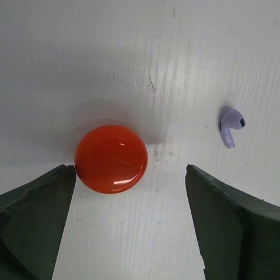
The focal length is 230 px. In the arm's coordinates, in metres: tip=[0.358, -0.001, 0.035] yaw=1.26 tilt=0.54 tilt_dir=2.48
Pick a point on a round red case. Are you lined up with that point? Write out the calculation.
Round red case: at (111, 158)
Going straight down, the gripper lands at: (128, 170)
Offset right in the image ≈ -0.010 m
Offset up in the image ≈ 0.008 m
Image right, in the arm's axes = (cos(yaw), sin(yaw)) = (cos(1.26), sin(1.26)) = (0.306, 0.952)
Image up, in the arm's axes = (-sin(yaw), cos(yaw)) = (-0.952, 0.306)
Move = offset right × image right + offset up × image up = -0.010 × (0.306, 0.952) + 0.008 × (-0.952, 0.306) = (-0.011, -0.007) m
Target = tip + move = (0.358, -0.001) + (-0.011, -0.007) = (0.347, -0.008) m
Distance to move = √((-0.011)² + (-0.007)²) = 0.013 m
Lined up (within 0.02 m)? 0.013 < 0.02, so yes
